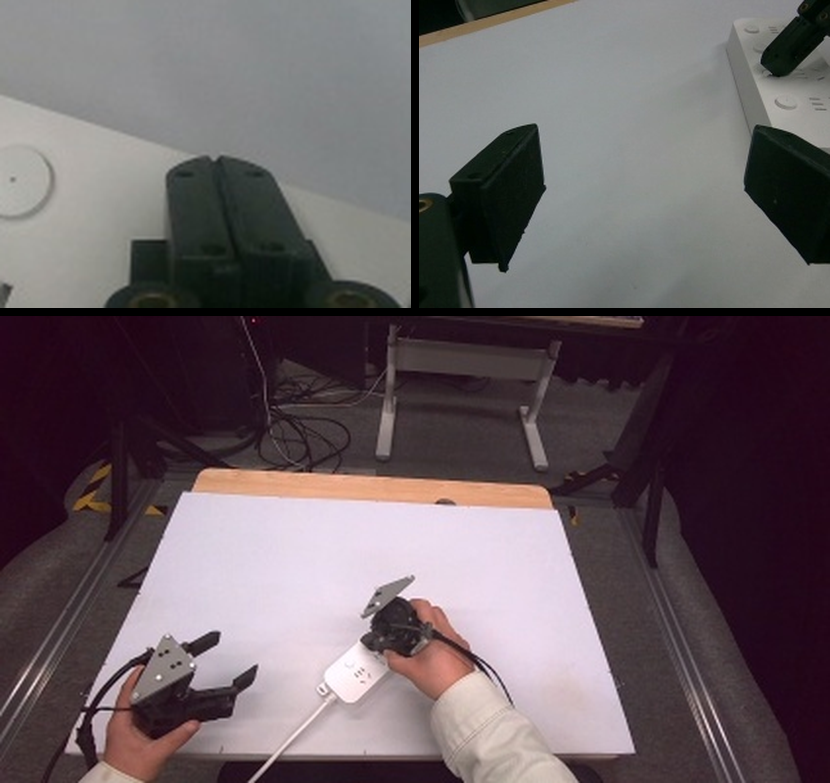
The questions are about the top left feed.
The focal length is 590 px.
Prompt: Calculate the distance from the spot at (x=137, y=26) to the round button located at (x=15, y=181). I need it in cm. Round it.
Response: That's roughly 7 cm.

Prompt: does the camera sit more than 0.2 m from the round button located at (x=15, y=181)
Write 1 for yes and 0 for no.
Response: 0

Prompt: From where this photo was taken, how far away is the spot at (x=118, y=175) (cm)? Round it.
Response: Around 12 cm.

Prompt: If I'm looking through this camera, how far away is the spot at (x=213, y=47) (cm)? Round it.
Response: The camera is 16 cm from the spot at (x=213, y=47).

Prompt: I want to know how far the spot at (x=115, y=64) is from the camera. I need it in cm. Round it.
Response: The depth is 16 cm.

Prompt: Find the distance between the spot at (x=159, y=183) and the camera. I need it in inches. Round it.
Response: It's 5 in away.

